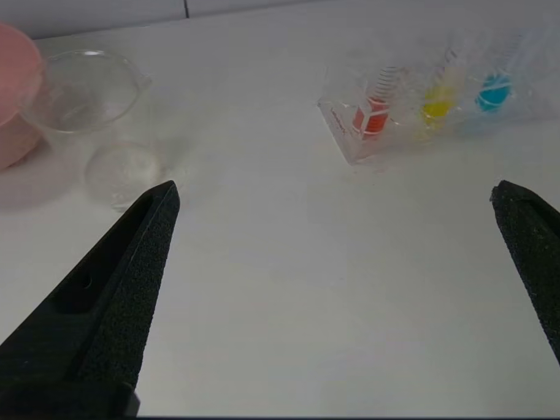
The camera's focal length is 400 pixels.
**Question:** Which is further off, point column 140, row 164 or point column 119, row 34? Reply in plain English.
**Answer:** Comparing how far point column 140, row 164 and point column 119, row 34 are from the camera, the farther is point column 119, row 34.

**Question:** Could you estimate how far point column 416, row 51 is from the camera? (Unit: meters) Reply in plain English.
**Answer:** In this image, the depth of point column 416, row 51 is roughly 0.484 meters.

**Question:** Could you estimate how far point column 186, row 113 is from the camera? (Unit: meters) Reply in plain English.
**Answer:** The camera sees point column 186, row 113 at a depth of 0.414 meters.

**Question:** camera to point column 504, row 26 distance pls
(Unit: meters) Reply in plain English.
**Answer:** The estimated depth of point column 504, row 26 from the camera is 0.519 meters.

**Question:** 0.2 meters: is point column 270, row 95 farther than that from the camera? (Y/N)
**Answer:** Y.

